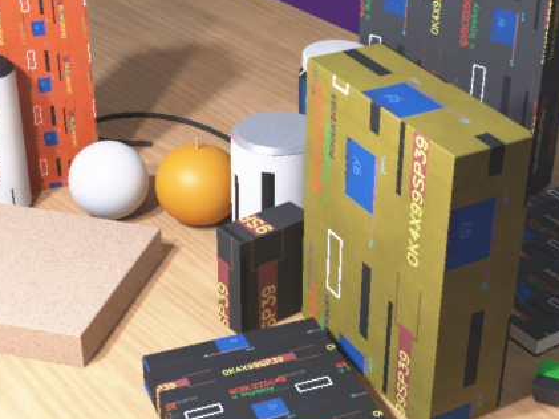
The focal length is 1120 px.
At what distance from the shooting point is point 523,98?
95.7cm

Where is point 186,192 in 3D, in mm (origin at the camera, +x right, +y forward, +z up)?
(-76, 931, 13)

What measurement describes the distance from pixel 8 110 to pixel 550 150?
1.549 ft

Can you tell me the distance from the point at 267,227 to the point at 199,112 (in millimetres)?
381

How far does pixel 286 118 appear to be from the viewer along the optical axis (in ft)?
2.96

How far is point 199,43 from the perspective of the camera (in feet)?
4.36

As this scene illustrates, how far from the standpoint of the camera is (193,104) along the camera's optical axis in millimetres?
1183

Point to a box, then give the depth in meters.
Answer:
(27, 283), 0.844 meters

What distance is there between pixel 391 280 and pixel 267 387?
0.11m

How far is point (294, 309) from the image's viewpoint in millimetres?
855

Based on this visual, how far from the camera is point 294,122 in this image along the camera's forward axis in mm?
896

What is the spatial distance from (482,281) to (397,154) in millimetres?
96

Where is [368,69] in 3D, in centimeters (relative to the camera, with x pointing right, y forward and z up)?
(5.8, 73.5, 9.2)

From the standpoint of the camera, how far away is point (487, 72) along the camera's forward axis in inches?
38.14

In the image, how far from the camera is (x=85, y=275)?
85.4cm
